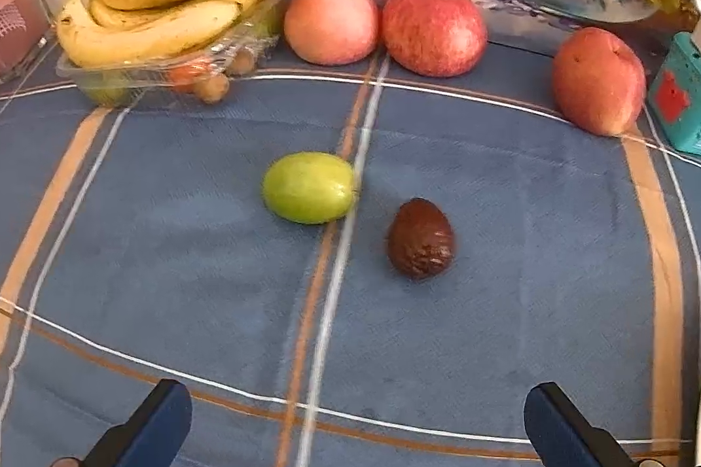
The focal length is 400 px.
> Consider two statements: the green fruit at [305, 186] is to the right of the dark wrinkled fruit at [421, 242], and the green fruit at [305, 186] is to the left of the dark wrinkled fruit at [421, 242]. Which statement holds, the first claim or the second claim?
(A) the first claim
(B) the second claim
(B) the second claim
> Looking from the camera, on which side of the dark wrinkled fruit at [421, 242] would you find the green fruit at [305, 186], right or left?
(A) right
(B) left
(B) left
